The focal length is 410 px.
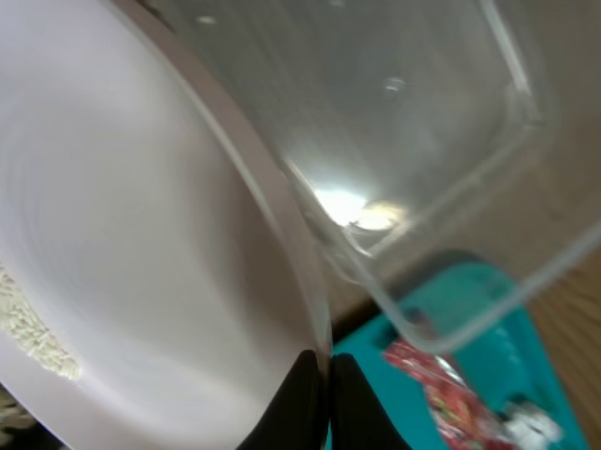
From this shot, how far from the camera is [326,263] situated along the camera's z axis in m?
0.274

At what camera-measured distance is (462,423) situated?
0.318 metres

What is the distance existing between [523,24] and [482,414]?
0.954ft

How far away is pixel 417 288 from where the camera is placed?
291mm

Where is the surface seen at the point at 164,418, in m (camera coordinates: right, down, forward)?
(-0.053, 0.076, 0.162)

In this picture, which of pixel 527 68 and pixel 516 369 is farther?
pixel 516 369

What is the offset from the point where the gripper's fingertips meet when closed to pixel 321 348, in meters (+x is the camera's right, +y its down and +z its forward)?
(-0.001, -0.007, -0.005)

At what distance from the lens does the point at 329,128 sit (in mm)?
250

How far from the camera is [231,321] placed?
0.129 metres

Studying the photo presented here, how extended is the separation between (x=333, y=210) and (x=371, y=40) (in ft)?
0.349

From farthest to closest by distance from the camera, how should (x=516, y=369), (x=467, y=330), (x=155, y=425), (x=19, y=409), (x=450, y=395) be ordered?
(x=516, y=369)
(x=450, y=395)
(x=19, y=409)
(x=467, y=330)
(x=155, y=425)

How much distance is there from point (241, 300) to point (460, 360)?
259 millimetres

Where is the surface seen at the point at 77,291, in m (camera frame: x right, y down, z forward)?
(-0.085, 0.026, 0.160)

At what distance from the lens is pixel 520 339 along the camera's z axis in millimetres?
319

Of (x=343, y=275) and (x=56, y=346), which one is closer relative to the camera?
(x=56, y=346)

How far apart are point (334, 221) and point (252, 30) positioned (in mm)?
124

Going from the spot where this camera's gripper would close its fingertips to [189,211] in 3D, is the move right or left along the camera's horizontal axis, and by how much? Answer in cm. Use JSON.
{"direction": "left", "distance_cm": 3.7}

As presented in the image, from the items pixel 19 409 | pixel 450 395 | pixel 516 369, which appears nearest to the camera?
pixel 19 409

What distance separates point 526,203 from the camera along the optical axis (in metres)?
0.297

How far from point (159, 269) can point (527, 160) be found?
10.53 inches

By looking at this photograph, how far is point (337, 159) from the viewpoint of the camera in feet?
0.841

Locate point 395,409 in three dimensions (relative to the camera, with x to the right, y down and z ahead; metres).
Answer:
(0.075, 0.147, 0.317)

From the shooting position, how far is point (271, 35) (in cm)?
23.0

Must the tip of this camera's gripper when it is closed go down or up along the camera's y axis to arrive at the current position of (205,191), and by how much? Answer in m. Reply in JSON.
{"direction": "up", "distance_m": 0.043}

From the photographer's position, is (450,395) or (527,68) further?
(450,395)

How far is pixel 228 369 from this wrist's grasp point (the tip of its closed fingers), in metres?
0.054

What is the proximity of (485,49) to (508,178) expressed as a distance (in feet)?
0.300
